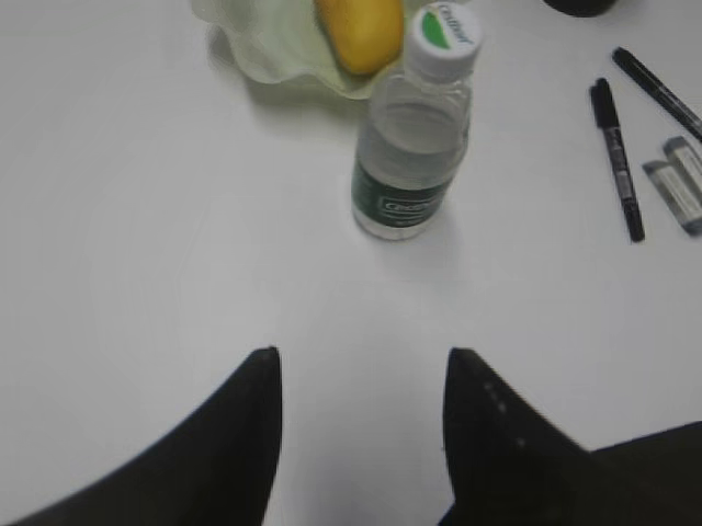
Q1. point 344,430 vs point 656,256, which is further away
A1. point 656,256

Q2. Point 670,61: less than 700 mm from camera?
A2. Yes.

Q3. Give me the range from the camera to point 365,296. [millimetres] Leave out the unit.
A3. 353

